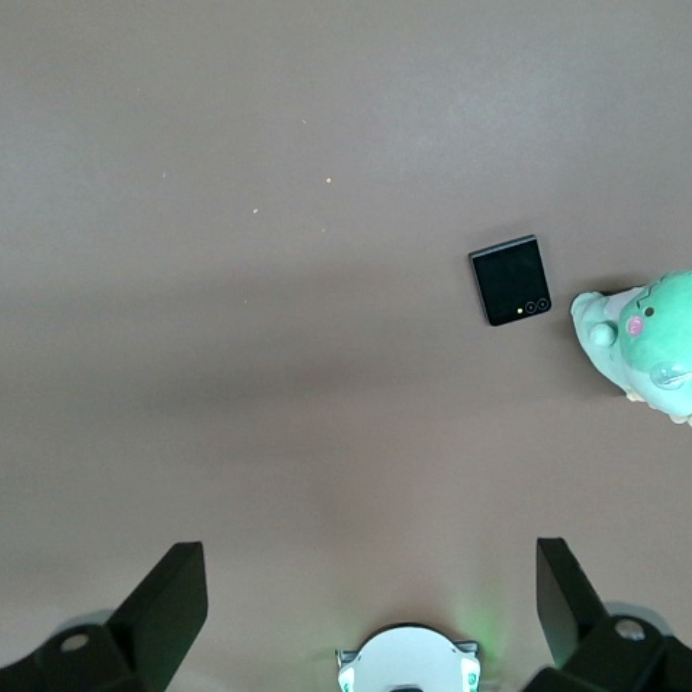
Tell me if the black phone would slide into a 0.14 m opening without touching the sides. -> yep
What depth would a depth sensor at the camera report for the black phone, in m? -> 0.586 m
